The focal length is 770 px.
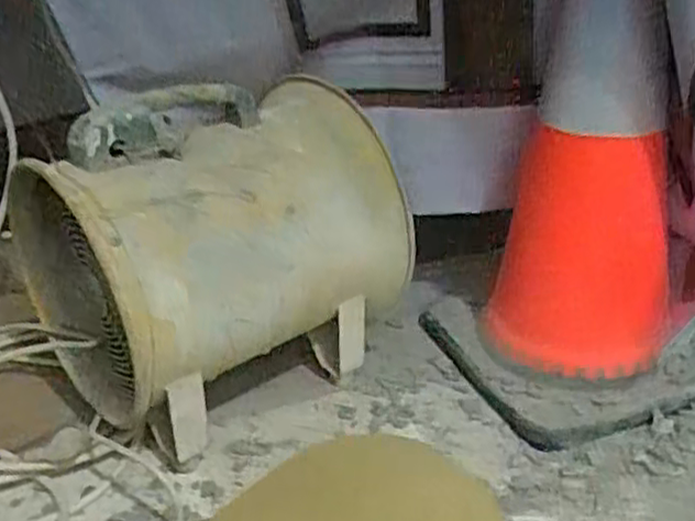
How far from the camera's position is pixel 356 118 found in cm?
87.7

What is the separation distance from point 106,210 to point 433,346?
52.4 cm

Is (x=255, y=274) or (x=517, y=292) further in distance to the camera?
(x=517, y=292)

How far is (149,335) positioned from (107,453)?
0.711ft

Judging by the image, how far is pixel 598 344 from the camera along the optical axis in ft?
3.76

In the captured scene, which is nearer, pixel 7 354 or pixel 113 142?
pixel 113 142

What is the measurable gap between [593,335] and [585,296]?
0.08 meters

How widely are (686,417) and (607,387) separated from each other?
0.348 ft

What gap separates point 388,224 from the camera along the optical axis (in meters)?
1.03

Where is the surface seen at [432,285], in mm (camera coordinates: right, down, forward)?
(136, 40, 1220)

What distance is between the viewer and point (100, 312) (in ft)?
2.81

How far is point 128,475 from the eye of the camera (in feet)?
2.93

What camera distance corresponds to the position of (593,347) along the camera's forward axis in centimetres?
115.2

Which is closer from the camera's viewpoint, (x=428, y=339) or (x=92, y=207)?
(x=92, y=207)

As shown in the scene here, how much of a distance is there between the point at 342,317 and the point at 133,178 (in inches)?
13.69

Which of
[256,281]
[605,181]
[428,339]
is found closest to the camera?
[256,281]

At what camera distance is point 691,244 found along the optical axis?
1.02 m

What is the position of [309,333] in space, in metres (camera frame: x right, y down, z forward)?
(-0.051, 0.099, 1.034)

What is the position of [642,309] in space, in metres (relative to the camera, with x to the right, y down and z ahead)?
(0.426, 0.071, 1.091)

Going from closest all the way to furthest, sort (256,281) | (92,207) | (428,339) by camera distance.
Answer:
(92,207) → (256,281) → (428,339)

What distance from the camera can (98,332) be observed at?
87.2 cm

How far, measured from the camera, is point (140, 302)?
764 millimetres

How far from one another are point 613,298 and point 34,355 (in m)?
0.83
